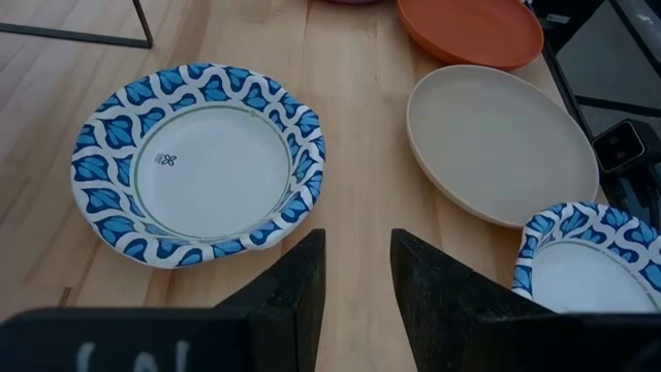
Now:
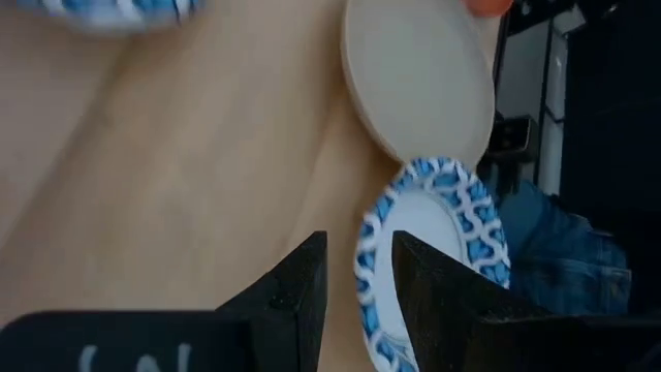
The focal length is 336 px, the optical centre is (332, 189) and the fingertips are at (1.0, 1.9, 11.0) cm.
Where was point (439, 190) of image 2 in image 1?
[572, 234]
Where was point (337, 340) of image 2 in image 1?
out of view
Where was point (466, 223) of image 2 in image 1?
[625, 253]
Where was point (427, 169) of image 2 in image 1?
[546, 223]
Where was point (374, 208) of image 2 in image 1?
[515, 282]
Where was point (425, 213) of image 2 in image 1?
[570, 261]
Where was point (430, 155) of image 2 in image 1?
[541, 210]
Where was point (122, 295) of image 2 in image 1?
out of view
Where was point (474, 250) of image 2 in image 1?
[654, 276]
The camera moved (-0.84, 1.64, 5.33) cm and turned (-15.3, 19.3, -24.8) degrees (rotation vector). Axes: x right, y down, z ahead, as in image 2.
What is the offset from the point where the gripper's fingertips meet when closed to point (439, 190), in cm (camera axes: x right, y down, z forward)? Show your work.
In image 1: (572, 234)
Lens distortion: small, but the shift is too small to rely on once the turn is undone
Depth by eye ~ 30.2 cm
Right of the camera = (x - centre x) * depth / focal length = (439 - 332) * 30.2 / 336 = 9.6 cm
Down from the camera = (y - centre y) * depth / focal length = (190 - 189) * 30.2 / 336 = 0.1 cm
From the fingertips = (right, down, depth) - fingertips = (9.6, 0.1, 30.2) - (1.0, 1.9, 11.0) = (8.6, -1.8, 19.2) cm
Would the fingertips close on that exact spot? no
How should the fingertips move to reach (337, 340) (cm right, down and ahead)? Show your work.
In image 1: out of view, so can't triangulate
Depth by eye ~ 24.9 cm
Right of the camera = (x - centre x) * depth / focal length = (337 - 332) * 24.9 / 336 = 0.4 cm
Down from the camera = (y - centre y) * depth / focal length = (340 - 189) * 24.9 / 336 = 11.2 cm
From the fingertips = (right, down, depth) - fingertips = (0.4, 11.2, 24.9) - (1.0, 1.9, 11.0) = (-0.6, 9.3, 13.9) cm
Would the fingertips close on that exact spot? no
